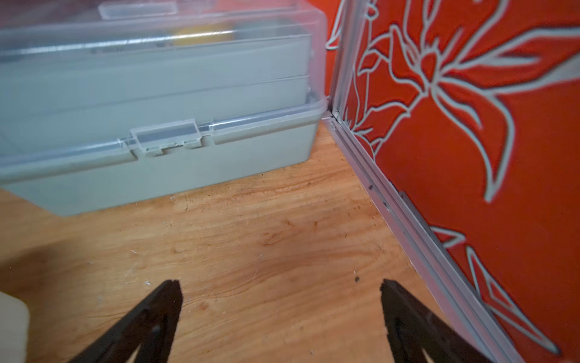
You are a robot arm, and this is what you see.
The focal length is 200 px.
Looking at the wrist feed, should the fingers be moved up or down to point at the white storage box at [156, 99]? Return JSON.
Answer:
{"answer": "up"}
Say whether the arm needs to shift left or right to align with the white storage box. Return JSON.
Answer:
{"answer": "left"}
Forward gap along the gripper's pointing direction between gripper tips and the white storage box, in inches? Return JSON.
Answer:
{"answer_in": 8.2}
